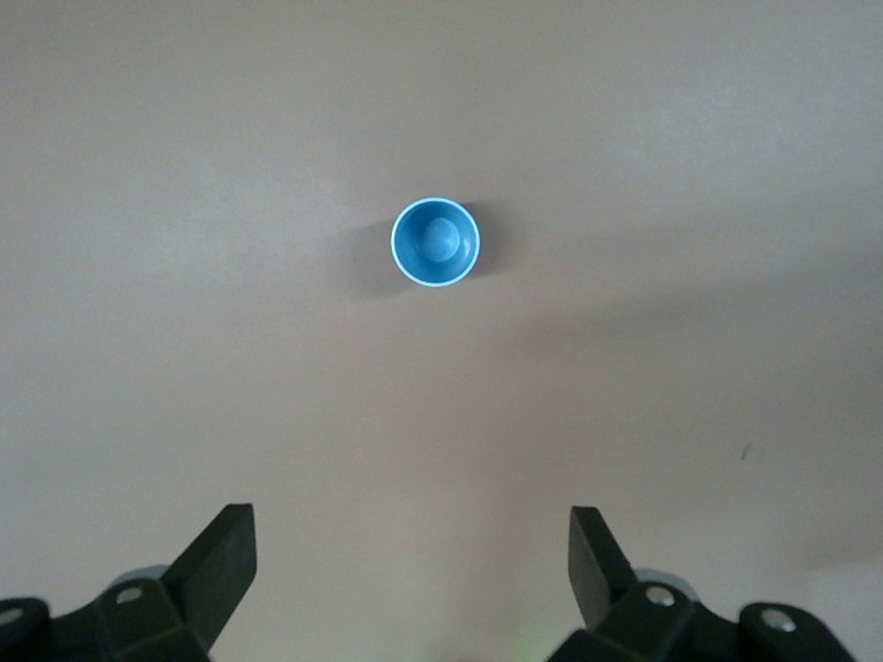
Looking down the gripper's axis, how far ahead of the tips is the blue cup @ (436, 240) in inches? 16.2
vertical offset of the blue cup @ (436, 240) from the tool axis in the gripper's frame in inches? up: 5.0
